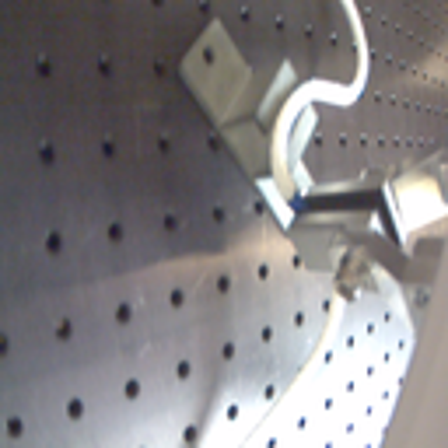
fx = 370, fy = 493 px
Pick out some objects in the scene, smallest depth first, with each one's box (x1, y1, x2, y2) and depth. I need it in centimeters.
metal bracket: [178, 21, 318, 182]; 15.4 cm
white cable: [270, 0, 371, 203]; 15.7 cm

